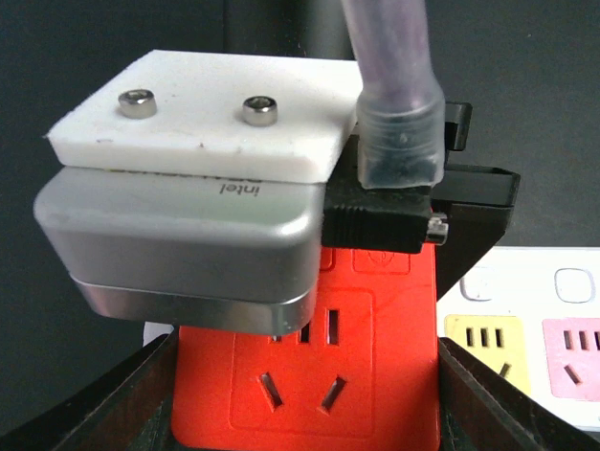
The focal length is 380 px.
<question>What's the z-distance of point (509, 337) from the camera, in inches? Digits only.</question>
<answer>6.4</answer>
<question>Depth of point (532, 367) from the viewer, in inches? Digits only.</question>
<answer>6.2</answer>
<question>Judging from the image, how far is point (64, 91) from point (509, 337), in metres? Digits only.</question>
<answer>0.309</answer>
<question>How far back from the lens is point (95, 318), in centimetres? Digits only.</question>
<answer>21.1</answer>
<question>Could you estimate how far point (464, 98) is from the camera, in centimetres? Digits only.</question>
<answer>23.2</answer>
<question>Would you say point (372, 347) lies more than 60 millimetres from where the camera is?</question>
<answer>yes</answer>
